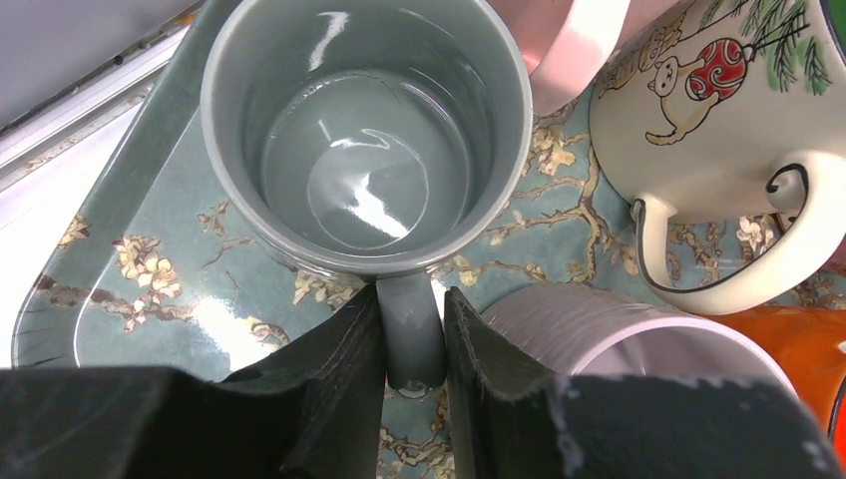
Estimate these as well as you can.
Right or left: which way to slide the gripper toward the grey mug at (x=365, y=97)? Going by the photo, left.
Right or left: which way to slide the gripper toward the handle at (x=806, y=185)? Going by the photo, right.
Right or left: which way to slide the gripper toward the white cartoon mug at (x=717, y=102)? Going by the photo, right.
Right or left: which way to slide the gripper toward the teal blossom-patterned tray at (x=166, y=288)? Going by the photo, left.
Along the gripper's pointing direction, how far is the fingertip plane from the grey mug at (x=365, y=97) (mm)? I'd say 55 mm.
